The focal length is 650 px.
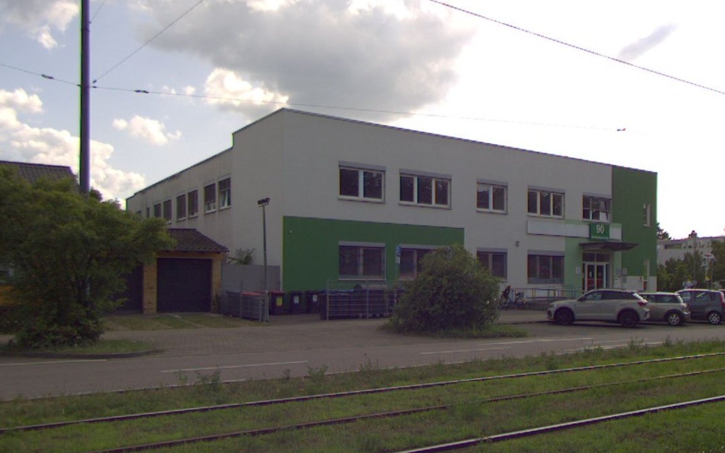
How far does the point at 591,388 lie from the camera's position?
8685 millimetres

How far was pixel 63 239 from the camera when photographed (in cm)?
1733

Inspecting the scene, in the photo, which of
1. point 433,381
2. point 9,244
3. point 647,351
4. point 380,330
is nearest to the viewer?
point 433,381

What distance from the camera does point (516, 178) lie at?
128 feet

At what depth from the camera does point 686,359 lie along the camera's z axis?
38.0 feet

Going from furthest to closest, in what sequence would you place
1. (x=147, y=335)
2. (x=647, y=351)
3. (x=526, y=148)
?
(x=526, y=148)
(x=147, y=335)
(x=647, y=351)

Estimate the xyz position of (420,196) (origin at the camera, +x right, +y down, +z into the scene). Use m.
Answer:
(3.16, -1.53, 35.30)

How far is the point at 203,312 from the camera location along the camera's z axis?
26417mm

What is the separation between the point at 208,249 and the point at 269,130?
6519 mm

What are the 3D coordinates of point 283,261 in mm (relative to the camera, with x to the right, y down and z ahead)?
(-3632, 1581, 30676)

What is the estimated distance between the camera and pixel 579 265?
47311 millimetres

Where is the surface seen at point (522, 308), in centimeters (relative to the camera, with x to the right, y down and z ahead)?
(809, 394, 3235)

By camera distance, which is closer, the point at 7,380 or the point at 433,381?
the point at 433,381

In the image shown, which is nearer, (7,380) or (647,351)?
(7,380)

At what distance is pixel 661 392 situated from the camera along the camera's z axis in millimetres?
8286

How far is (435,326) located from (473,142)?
1846cm

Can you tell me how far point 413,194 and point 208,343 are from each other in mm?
19824

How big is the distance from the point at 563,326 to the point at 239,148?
19.7 meters

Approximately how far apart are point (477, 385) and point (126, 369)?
6435mm

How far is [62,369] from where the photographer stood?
11.7m

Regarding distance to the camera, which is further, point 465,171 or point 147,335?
point 465,171

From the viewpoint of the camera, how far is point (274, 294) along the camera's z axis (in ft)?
97.3

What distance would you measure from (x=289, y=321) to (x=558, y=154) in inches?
944
